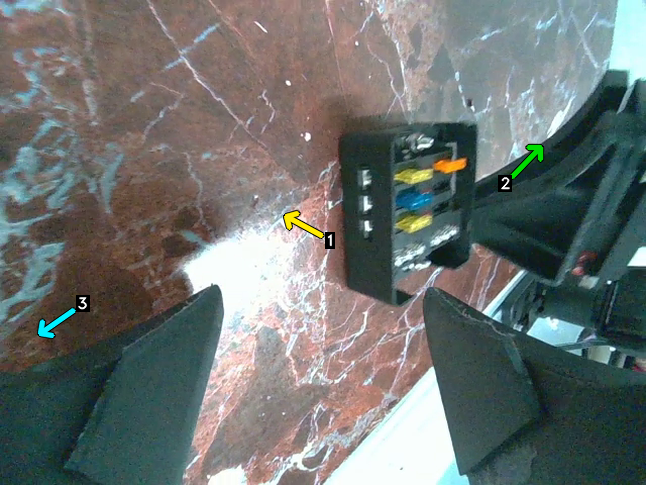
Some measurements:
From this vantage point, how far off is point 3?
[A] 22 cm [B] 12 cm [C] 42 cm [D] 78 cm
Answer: [B] 12 cm
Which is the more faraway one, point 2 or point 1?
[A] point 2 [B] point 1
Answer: [A] point 2
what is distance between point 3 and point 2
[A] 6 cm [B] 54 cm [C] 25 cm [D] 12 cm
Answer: [C] 25 cm
